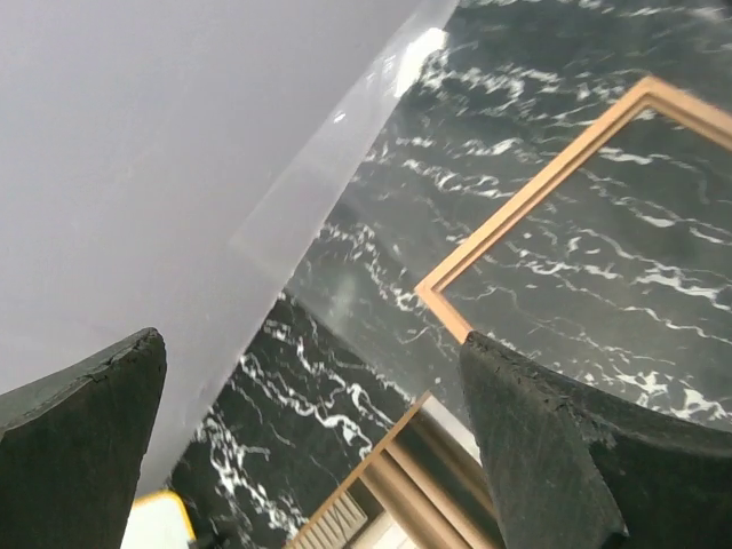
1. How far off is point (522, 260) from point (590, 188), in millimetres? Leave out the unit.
105
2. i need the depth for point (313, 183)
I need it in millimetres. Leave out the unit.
660
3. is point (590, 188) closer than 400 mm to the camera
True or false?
False.
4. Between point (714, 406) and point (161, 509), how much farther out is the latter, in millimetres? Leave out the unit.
155
